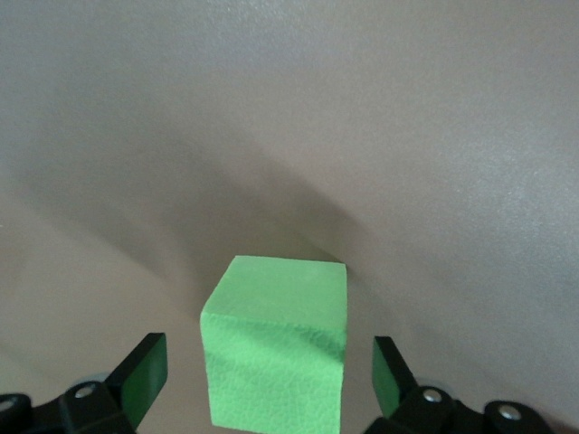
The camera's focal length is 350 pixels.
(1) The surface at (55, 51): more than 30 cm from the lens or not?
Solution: No.
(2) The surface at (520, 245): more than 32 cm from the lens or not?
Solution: No.
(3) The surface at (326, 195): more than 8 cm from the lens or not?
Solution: Yes.
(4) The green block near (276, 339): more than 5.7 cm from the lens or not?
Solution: Yes.
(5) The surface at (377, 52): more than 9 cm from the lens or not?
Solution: Yes.
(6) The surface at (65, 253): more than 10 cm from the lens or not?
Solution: Yes.
